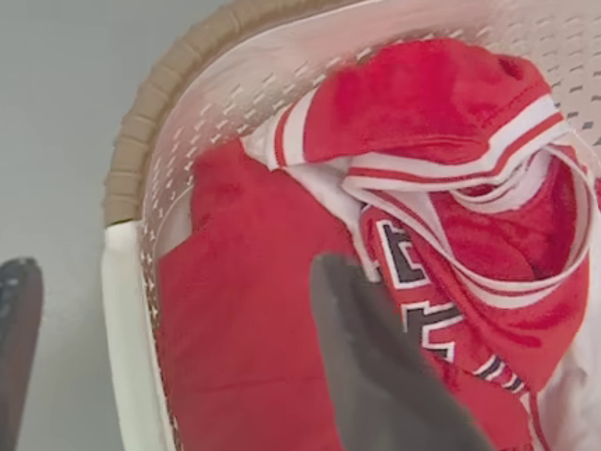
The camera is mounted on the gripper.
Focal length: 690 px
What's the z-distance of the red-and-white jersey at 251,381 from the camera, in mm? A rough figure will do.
293 millimeters, roughly.

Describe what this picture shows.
Red and white clothing lies in a pale perforated basket with a tan rim, with dark gripper fingers in the foreground.

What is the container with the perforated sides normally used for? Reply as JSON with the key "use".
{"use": "holding laundry or other household items"}

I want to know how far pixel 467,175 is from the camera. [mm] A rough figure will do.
273 millimeters or so.

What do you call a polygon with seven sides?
A heptagon

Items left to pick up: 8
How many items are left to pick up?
There are 8 items left to pick up.

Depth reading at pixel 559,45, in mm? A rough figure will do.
I'd say 318 millimeters.

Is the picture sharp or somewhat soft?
The picture is somewhat soft, with little fine detail.

